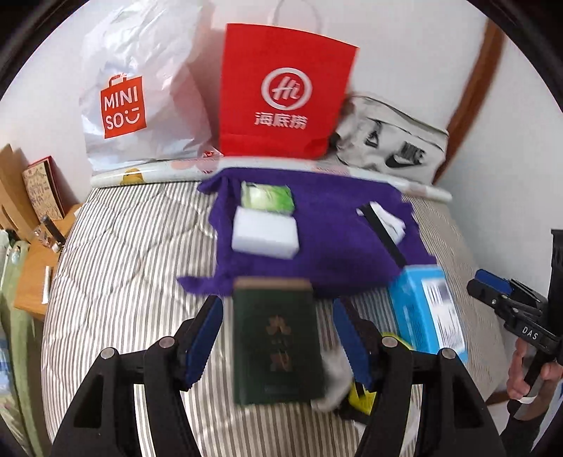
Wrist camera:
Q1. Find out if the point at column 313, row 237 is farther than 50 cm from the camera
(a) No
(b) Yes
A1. (a)

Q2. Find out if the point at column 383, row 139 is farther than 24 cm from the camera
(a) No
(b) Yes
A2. (b)

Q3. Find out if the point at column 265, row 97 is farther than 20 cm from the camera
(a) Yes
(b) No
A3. (a)

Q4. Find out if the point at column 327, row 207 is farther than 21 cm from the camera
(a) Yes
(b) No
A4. (a)

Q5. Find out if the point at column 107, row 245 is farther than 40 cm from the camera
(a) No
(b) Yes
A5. (a)

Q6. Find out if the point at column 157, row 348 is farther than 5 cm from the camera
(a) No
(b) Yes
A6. (b)

